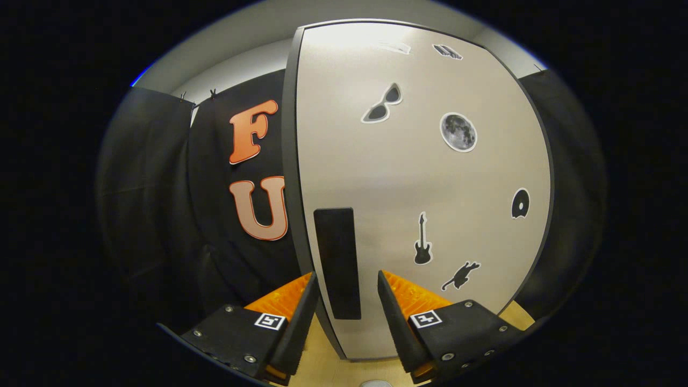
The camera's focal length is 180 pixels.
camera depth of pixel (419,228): 159 mm
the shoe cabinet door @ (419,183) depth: 153 mm
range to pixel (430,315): 61 mm
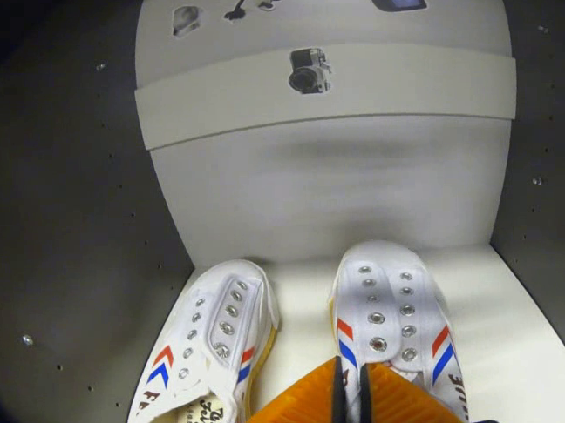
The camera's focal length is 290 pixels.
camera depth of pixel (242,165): 238 mm
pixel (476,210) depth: 225 mm
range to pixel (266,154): 230 mm
